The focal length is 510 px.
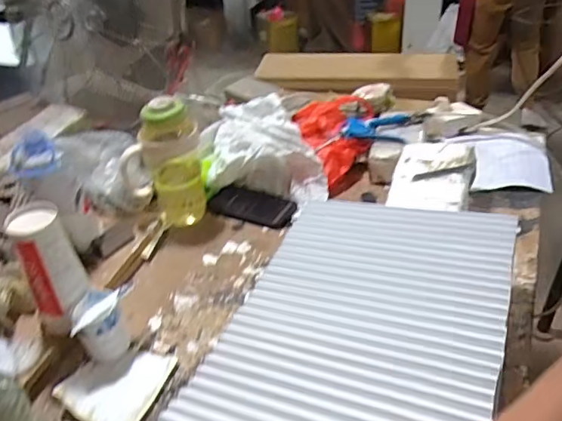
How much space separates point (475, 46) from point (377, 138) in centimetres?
153.1

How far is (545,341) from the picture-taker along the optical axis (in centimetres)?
139.7

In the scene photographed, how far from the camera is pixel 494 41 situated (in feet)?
7.16

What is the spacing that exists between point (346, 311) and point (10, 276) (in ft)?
1.58

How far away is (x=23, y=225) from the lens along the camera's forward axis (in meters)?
0.61

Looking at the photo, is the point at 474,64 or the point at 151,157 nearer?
the point at 151,157

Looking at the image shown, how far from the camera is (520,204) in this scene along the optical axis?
2.797 feet

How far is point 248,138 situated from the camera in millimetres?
954

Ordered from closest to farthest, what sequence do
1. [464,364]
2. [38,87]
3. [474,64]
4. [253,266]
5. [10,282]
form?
[464,364], [10,282], [253,266], [38,87], [474,64]

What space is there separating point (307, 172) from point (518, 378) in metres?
0.48

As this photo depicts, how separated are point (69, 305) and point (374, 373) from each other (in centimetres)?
41.0

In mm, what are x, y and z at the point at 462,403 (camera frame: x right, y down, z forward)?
(218, 232, 617)

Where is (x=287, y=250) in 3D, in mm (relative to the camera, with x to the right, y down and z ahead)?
(10, 61, 785)

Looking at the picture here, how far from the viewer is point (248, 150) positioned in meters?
0.92

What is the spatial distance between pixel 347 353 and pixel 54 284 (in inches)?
15.45

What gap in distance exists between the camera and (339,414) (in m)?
0.64

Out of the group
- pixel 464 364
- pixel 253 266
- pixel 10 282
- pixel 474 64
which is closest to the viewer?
pixel 464 364

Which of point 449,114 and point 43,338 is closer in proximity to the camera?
point 43,338

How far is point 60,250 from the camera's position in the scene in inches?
25.53

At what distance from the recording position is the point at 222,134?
98.3cm

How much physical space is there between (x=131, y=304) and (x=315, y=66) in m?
1.52

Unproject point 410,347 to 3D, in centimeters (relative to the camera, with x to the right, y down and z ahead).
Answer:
(17.3, 18.4, 68.9)

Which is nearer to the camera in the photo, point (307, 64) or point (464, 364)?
point (464, 364)
